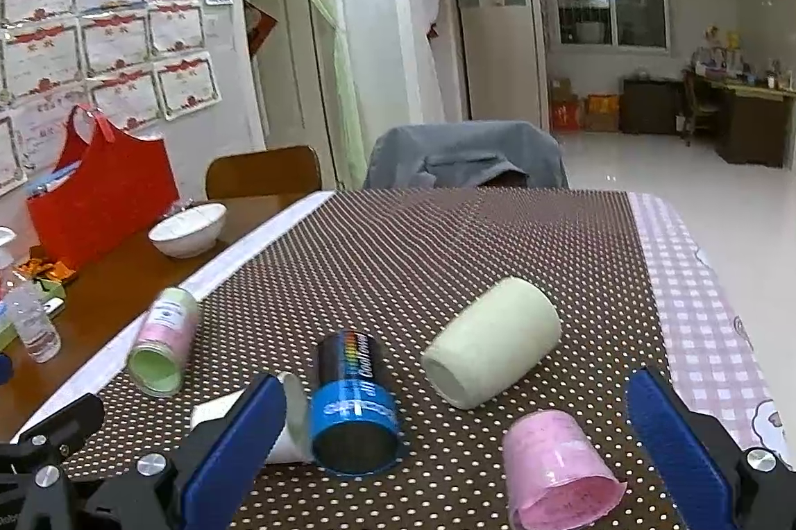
Query: Listing the blue cup at (354, 408) and the pink cup at (555, 470) by position from left to right, someone accidentally reversed the order. Which ended up first, the pink cup at (555, 470) or the blue cup at (354, 408)?
Result: the pink cup
Query: In a camera coordinate system whose z axis points into the scene, would the pale green cup at (489, 352) sit at a lower z than the pink cup at (555, 470)?
Result: no
Query: If things can only be pushed leftward in the camera's view, which of the blue cup at (354, 408) or the pale green cup at (489, 352) should be pushed to widen the gap between them?
Result: the blue cup
Query: In pixel coordinates with the origin at the top-left and y increasing downward, which has the smaller y value: the pink cup at (555, 470) or the pale green cup at (489, 352)?
Result: the pale green cup
